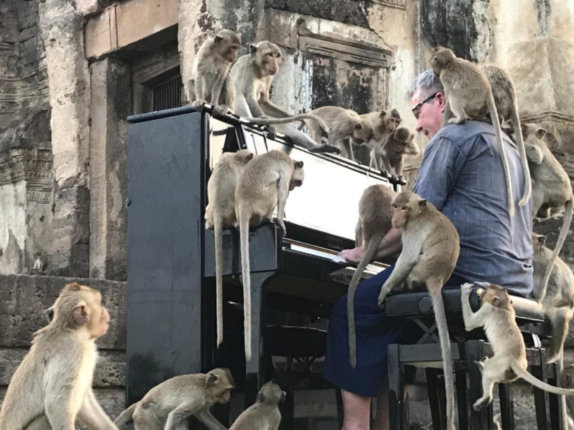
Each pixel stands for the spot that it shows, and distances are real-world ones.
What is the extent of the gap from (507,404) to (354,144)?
12.2 feet

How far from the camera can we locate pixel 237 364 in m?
6.11

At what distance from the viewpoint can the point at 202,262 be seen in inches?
231

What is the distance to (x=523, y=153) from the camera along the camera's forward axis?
5.91 m

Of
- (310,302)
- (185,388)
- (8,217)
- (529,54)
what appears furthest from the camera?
(8,217)

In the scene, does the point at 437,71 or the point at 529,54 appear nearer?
the point at 437,71

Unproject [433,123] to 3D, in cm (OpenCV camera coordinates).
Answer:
(72, -45, 625)

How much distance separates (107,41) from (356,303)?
6958 mm

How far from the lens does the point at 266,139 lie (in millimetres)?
6588

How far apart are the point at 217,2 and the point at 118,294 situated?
2983 millimetres

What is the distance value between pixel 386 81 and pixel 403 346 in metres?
5.88

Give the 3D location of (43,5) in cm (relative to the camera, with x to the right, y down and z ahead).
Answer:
(-245, -212, 1280)

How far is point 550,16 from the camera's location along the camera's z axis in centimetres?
1153

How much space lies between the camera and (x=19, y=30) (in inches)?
648

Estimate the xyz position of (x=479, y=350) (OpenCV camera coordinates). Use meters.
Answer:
(0.79, 0.56, 5.17)

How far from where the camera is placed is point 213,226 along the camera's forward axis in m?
5.79

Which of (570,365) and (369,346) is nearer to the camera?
(369,346)

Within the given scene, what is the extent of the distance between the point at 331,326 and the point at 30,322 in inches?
124

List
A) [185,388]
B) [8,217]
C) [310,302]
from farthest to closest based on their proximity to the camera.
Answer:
1. [8,217]
2. [310,302]
3. [185,388]

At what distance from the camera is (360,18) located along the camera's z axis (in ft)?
35.6

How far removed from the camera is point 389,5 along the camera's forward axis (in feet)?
36.3

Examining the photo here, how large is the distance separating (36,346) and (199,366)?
1.60m

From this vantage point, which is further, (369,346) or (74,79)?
(74,79)
